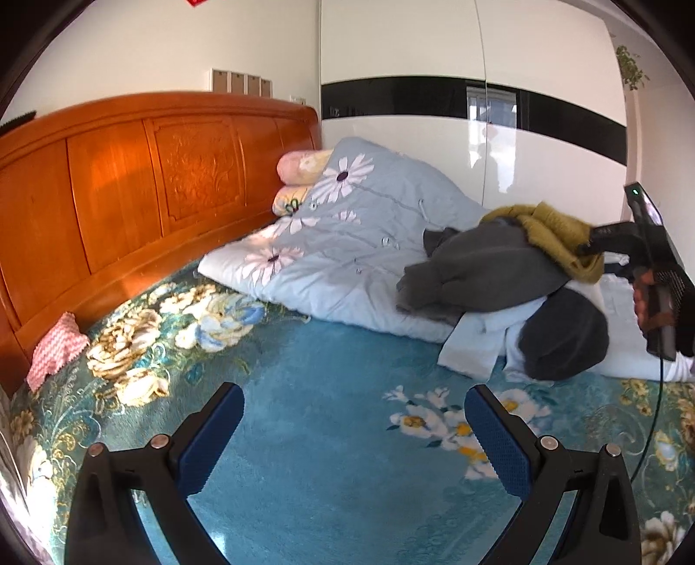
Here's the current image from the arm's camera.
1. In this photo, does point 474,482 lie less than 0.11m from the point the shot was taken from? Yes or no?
No
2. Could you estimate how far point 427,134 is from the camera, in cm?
Depth: 132.9cm.
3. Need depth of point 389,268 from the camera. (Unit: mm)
Looks like 536mm.
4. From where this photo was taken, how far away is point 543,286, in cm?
It's about 32.4cm away.
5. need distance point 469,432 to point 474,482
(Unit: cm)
6.9cm
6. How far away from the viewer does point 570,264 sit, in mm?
It's about 283mm away.
